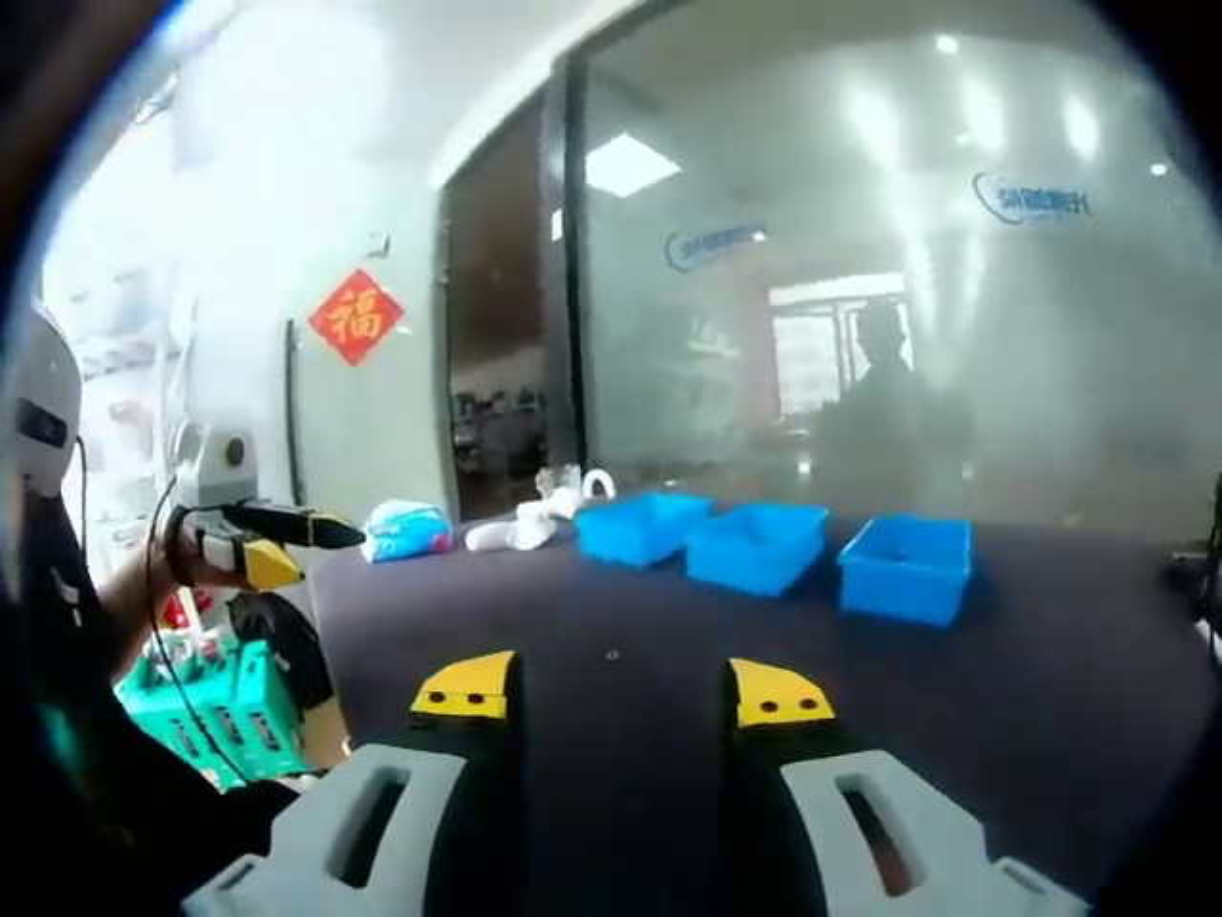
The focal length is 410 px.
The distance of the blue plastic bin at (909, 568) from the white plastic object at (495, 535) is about 0.508 m.
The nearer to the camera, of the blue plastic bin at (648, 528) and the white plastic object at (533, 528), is the blue plastic bin.
